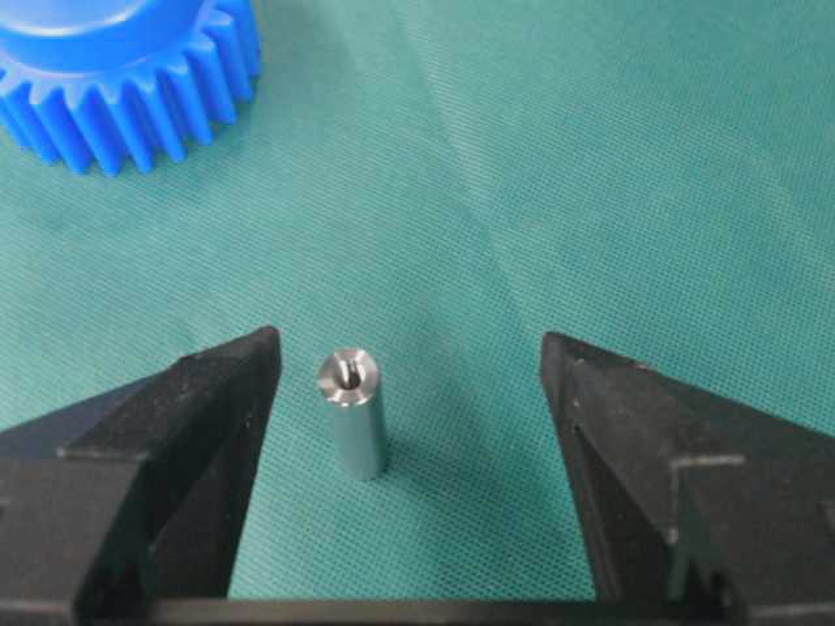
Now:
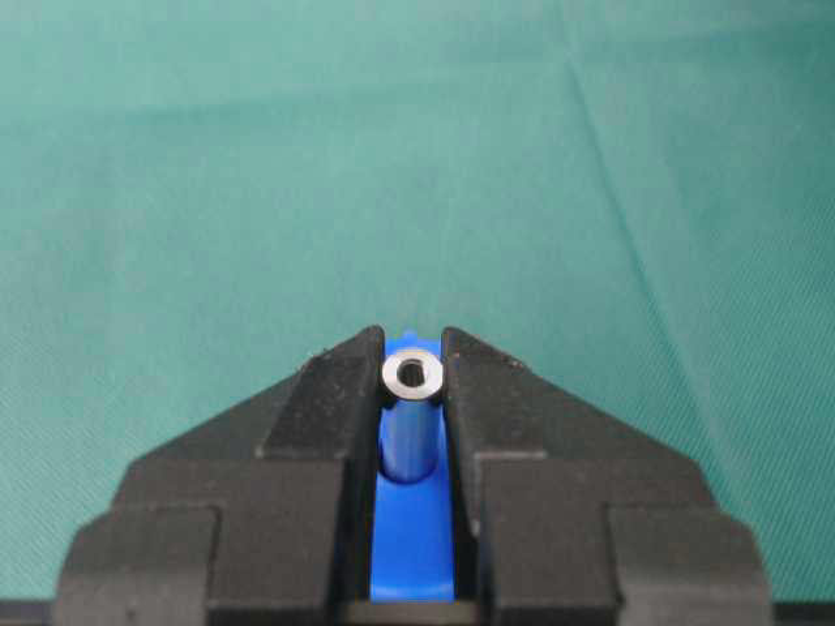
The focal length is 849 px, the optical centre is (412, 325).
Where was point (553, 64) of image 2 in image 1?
out of view
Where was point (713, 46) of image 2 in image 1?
out of view
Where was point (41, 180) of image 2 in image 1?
out of view
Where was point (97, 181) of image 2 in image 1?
out of view
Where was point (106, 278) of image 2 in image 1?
out of view
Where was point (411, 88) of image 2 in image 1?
out of view
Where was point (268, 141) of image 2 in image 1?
out of view
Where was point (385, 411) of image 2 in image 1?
moved
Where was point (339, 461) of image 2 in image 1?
on the gripper
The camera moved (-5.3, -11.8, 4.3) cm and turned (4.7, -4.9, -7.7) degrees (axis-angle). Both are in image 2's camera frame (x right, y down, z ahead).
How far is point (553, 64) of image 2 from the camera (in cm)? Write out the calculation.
Same point in image 1: out of view, so can't triangulate
Depth by eye ≈ 31.5 cm
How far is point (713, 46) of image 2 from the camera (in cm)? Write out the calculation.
Same point in image 1: out of view, so can't triangulate
Depth by eye ≈ 31.8 cm
